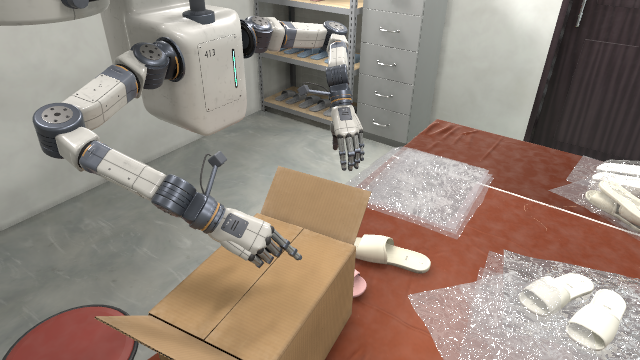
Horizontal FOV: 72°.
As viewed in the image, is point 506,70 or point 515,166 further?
point 506,70

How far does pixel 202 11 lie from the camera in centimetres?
109.1

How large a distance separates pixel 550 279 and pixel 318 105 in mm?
2734

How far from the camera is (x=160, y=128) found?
10.052 ft

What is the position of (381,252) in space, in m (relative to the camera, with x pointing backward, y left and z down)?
(-1.297, -0.181, 0.213)

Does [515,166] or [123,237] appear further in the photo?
[123,237]

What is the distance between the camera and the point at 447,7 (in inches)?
118.57

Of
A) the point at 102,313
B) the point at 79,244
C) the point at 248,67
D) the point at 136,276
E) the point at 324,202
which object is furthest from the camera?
the point at 248,67

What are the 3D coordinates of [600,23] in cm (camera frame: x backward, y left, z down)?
(-263.0, -167.6, -93.5)

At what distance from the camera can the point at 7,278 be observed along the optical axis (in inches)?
82.83

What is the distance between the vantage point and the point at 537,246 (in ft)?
4.557

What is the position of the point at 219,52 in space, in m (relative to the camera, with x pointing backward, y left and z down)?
(-1.125, 0.257, -0.326)

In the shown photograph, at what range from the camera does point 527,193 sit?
164.8cm

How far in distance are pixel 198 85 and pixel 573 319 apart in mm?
1103

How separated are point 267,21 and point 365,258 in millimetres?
745

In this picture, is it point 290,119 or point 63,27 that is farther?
point 290,119

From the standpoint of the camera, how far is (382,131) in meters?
3.261

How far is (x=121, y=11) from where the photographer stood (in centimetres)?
110.8

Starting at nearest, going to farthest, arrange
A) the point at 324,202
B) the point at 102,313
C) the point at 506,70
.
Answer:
the point at 324,202 → the point at 102,313 → the point at 506,70

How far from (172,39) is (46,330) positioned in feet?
3.128

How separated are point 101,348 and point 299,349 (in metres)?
0.735

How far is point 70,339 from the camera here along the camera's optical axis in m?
1.291

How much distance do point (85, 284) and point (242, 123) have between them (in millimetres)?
1886
